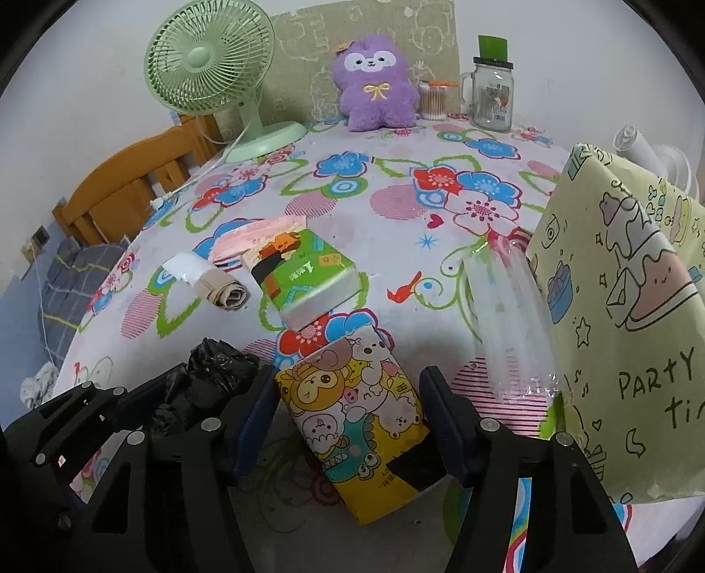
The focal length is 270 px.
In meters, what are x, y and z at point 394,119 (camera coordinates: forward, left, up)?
(0.376, -0.074, 0.305)

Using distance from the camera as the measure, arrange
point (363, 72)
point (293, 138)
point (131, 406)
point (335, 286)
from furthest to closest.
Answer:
point (293, 138) → point (363, 72) → point (335, 286) → point (131, 406)

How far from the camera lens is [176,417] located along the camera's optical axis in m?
0.090

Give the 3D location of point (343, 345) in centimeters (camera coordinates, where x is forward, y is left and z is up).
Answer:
(11.6, 0.3, -1.9)

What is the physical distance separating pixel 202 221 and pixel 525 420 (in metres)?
0.355

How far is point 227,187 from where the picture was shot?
1.094 feet

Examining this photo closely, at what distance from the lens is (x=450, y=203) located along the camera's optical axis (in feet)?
0.735

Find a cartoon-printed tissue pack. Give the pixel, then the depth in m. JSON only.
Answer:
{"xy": [357, 423], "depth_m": 0.097}

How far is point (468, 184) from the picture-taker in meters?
0.243

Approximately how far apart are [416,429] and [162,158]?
0.795 meters

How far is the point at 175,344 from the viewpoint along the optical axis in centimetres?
17.3

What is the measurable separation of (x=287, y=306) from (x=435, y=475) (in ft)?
0.364

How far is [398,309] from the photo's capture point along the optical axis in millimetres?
162

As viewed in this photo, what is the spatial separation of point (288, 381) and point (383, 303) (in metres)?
0.082

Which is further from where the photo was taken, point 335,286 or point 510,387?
point 335,286

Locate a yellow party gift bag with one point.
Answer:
(617, 331)

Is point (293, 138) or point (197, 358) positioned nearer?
point (197, 358)

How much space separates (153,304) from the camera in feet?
0.675

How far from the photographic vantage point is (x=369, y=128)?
1.294 ft
